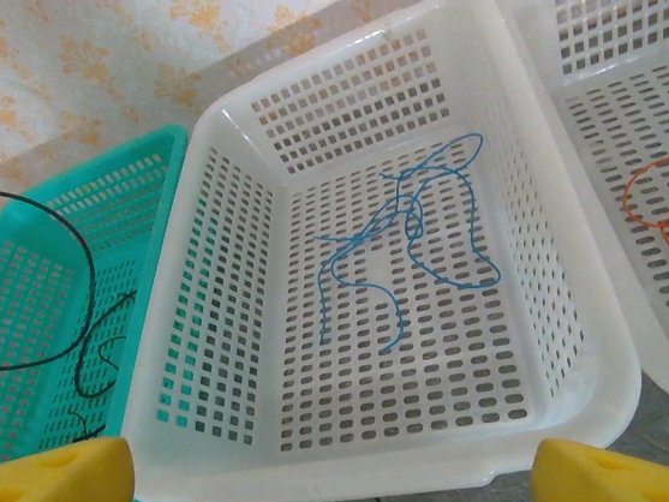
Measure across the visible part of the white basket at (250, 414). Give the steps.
Physical size ≈ 26.3 cm
Edges: (141, 345), (577, 202)
Apparent size = √((577 - 141)² + (345 - 202)²) = 459 px
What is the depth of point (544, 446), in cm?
8.9
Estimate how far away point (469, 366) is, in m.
0.304
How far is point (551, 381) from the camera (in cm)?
25.7
